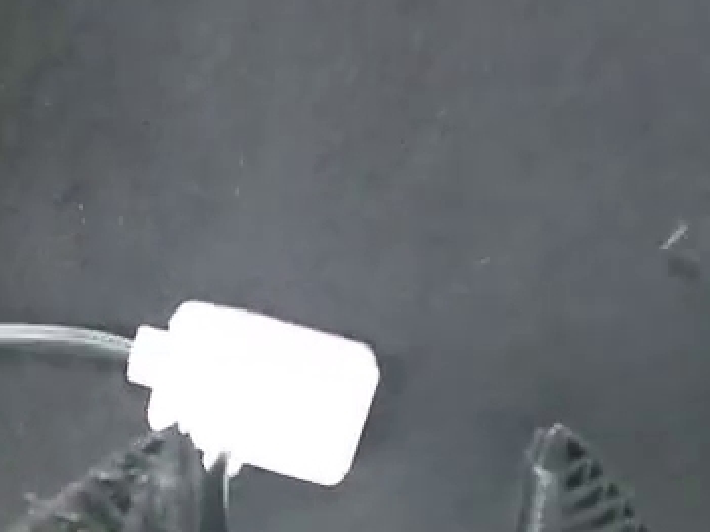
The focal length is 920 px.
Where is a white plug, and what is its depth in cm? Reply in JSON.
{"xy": [272, 395], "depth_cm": 21.0}
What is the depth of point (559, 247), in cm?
22.0
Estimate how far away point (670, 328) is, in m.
0.22
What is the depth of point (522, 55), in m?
0.21
